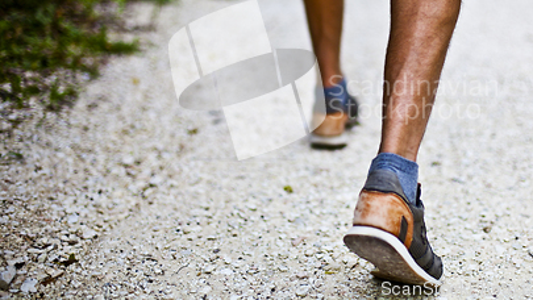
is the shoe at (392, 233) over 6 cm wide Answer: yes
